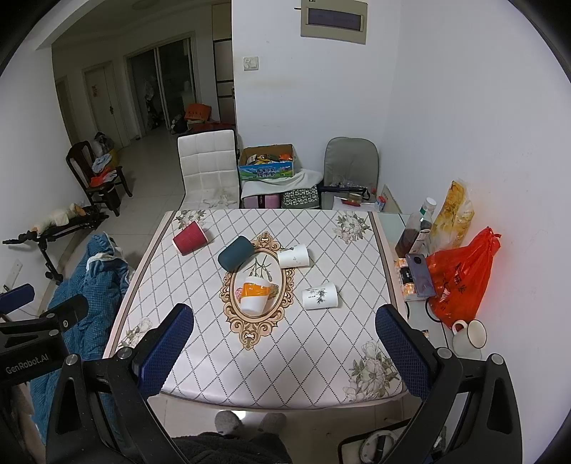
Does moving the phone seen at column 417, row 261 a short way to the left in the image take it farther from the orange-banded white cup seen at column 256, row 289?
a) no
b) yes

a) no

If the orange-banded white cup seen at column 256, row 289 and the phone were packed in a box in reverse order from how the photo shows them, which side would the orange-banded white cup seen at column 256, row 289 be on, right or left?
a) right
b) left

a) right

